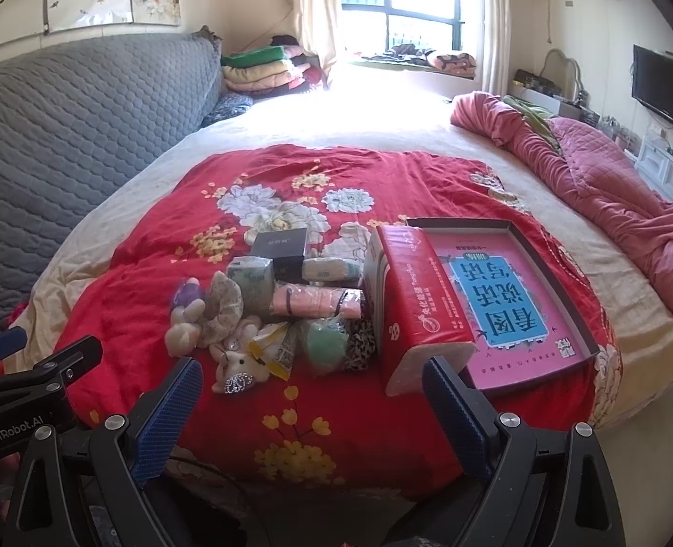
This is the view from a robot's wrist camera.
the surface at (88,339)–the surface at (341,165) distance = 68.4 cm
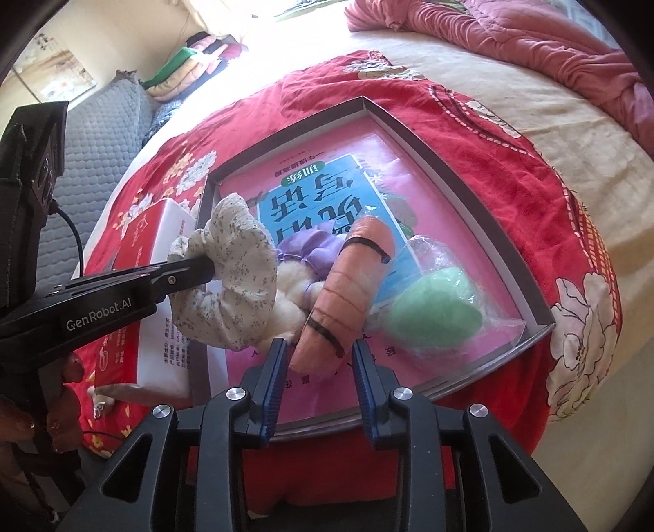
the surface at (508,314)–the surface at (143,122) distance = 184.8 cm
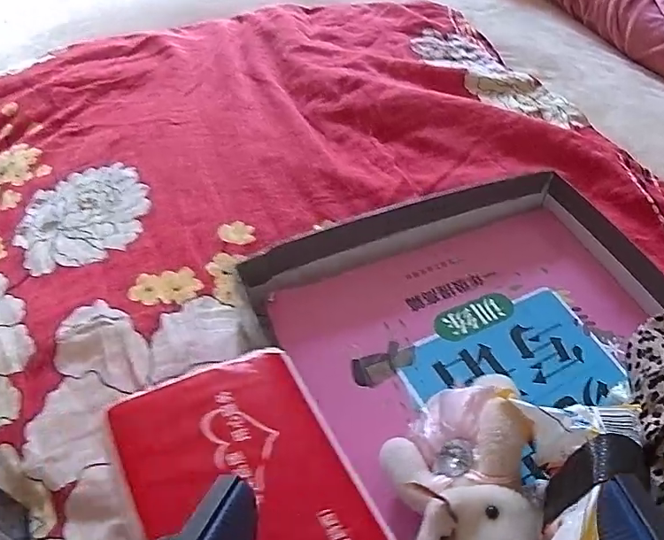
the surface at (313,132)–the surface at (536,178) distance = 17.5 cm
